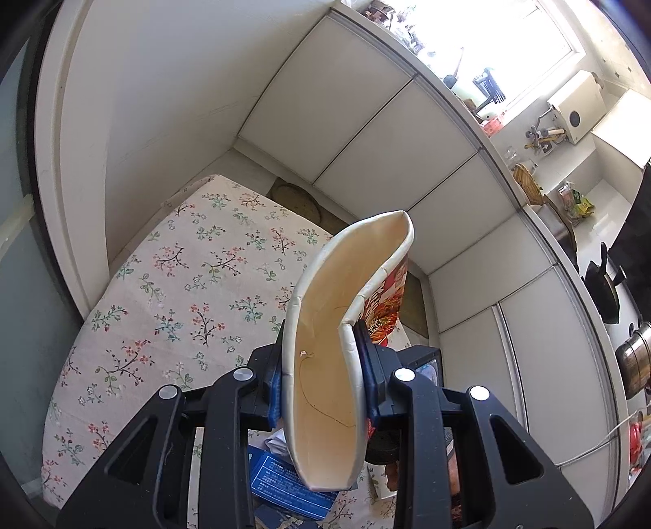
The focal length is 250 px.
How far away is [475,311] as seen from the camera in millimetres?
958

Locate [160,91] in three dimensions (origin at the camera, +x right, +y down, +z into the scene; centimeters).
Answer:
(-27.0, -28.7, 26.8)

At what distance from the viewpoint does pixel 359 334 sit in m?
0.096

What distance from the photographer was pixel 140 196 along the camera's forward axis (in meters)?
0.445

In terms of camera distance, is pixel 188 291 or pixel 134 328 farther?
pixel 188 291

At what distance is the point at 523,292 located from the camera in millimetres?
785

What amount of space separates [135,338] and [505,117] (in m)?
1.957

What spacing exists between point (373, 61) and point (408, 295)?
1.088 metres

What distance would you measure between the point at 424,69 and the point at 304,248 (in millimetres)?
788

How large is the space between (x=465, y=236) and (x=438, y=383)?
3.686 feet

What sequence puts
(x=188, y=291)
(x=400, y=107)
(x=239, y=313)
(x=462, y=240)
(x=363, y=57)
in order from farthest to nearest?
(x=462, y=240), (x=400, y=107), (x=363, y=57), (x=239, y=313), (x=188, y=291)

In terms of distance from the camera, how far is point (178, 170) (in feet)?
1.936

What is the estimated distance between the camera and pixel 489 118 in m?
1.073

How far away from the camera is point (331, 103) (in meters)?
0.796

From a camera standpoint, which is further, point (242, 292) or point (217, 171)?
point (217, 171)

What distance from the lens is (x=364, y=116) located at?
2.688 feet

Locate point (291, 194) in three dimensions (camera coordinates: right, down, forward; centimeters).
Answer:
(-14.8, -31.6, 107.3)
